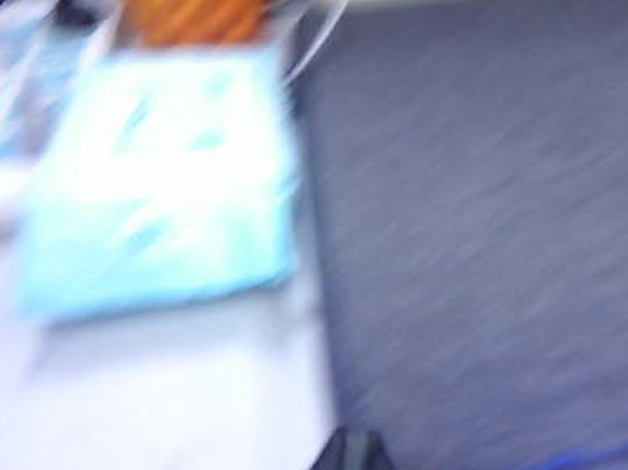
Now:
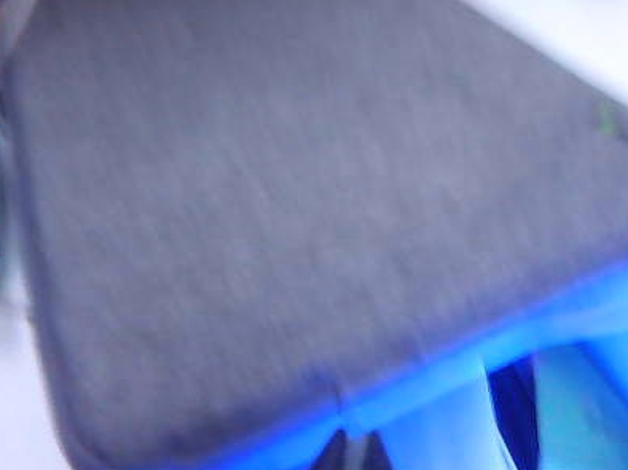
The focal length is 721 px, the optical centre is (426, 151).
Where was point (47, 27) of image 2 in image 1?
[338, 47]
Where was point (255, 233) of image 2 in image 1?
[513, 287]
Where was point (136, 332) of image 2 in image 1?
[408, 359]
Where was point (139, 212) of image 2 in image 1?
[411, 243]
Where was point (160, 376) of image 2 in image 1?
[428, 407]
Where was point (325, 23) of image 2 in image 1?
[586, 81]
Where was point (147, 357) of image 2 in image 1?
[417, 386]
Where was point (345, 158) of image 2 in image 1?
[599, 228]
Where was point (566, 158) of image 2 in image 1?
out of view
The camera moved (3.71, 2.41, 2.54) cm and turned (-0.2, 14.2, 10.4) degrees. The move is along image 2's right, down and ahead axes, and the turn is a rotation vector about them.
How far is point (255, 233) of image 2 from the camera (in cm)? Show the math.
In image 1: (513, 287)
Lens distortion: small
Corrected for the turn = (513, 287) rotated by (0.2, -14.2, -10.4) degrees = (357, 282)
Shift in x = 357 − 255 = 102 px
Pixels from centre = 357 − 426 = -69 px
Depth = (focal length × move right − pixels from centre × move ahead) ÷ shift = (721 × 3.71 − (-69) × 2.54) ÷ 102 = (2674.91 − (-175.26)) ÷ 102 = 2850.17 ÷ 102 = 27.9 cm
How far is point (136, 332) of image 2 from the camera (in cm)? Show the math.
In image 1: (408, 359)
Lens distortion: small
Corrected for the turn = (408, 359) rotated by (0.2, -14.2, -10.4) degrees = (265, 379)
Shift in x = 265 − 136 = 129 px
Pixels from centre = 265 − 426 = -161 px
Depth = (focal length × move right − pixels from centre × move ahead) ÷ shift = (721 × 3.71 − (-161) × 2.54) ÷ 129 = (2674.91 − (-408.94)) ÷ 129 = 3083.85 ÷ 129 = 23.9 cm
